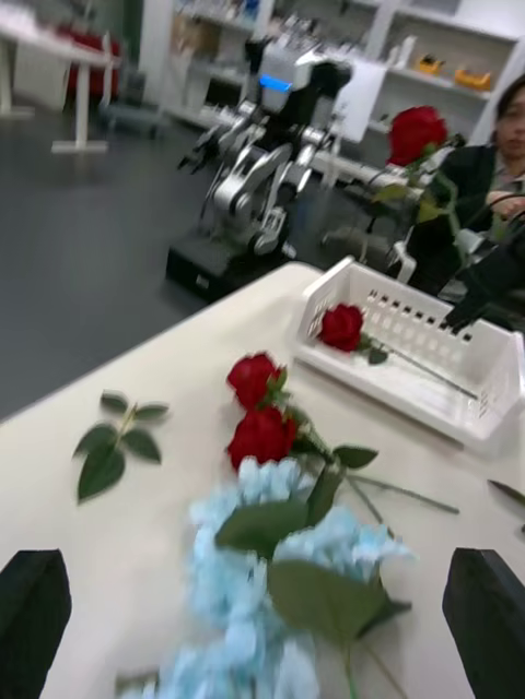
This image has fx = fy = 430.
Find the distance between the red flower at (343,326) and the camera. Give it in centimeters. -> about 75.1 cm
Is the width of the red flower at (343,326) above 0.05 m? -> yes
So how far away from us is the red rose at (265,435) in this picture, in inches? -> about 19.3 in
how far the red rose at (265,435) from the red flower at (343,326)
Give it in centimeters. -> about 32.8 cm
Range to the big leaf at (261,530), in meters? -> about 0.363 m
